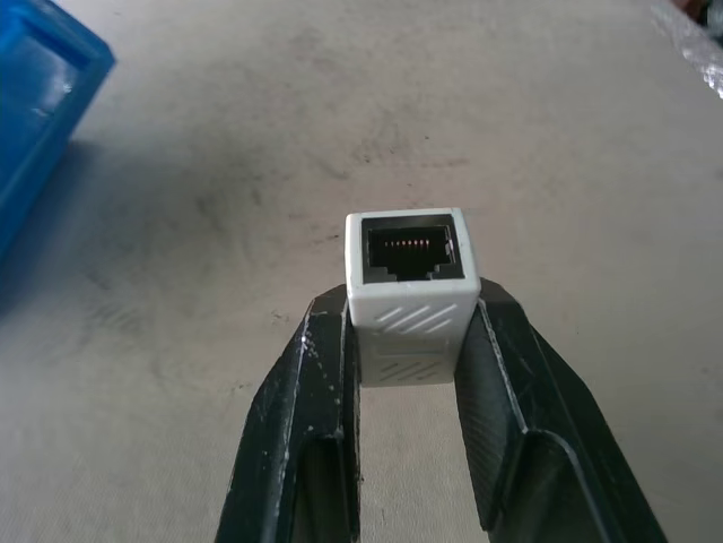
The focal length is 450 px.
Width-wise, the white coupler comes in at 2.2 centimeters.
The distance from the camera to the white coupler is 7.5 centimeters.
